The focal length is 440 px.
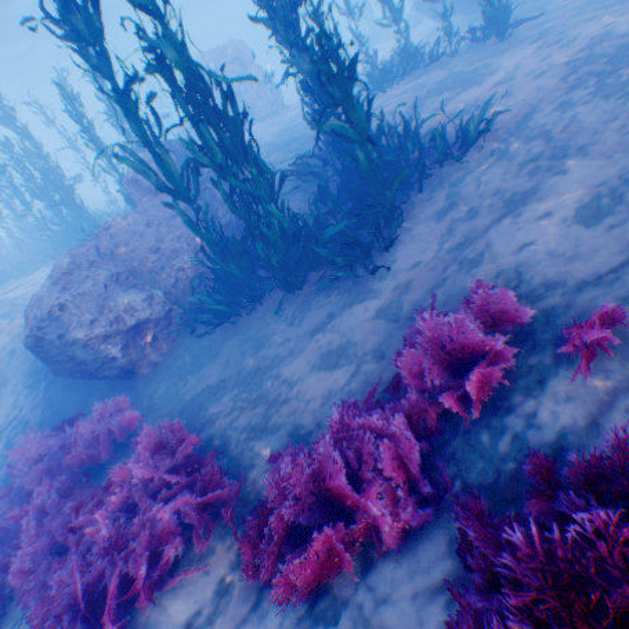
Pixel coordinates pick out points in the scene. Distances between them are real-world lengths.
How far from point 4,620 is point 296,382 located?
432 cm

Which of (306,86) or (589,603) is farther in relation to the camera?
(306,86)

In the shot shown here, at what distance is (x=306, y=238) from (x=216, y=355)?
244 cm

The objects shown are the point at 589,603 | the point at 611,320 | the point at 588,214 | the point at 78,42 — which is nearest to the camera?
the point at 589,603

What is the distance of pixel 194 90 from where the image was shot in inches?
227

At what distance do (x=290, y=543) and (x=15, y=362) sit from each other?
981cm

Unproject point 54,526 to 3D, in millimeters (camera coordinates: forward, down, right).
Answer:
(5288, 2528, -3148)

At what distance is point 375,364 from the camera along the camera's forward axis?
4882mm

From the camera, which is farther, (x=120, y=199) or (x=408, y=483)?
(x=120, y=199)

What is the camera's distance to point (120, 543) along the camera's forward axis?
13.7ft

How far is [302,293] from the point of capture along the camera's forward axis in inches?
286

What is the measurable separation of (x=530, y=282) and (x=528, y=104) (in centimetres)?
412

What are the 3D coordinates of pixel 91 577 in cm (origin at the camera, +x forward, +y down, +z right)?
(395, 230, -198)

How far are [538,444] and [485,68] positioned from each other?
8471mm

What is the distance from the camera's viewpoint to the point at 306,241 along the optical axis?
7150 mm

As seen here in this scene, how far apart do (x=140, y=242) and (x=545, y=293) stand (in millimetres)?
8142

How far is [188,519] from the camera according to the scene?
4.19 m

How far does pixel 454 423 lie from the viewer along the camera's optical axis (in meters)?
3.61

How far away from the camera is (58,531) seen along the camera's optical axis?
5.11 metres

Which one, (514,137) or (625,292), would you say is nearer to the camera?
(625,292)

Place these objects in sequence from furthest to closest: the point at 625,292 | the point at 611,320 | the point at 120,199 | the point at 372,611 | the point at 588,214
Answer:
the point at 120,199, the point at 588,214, the point at 625,292, the point at 611,320, the point at 372,611

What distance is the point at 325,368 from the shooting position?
5410 millimetres

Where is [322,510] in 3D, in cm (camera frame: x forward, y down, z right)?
(348, 144, 4)
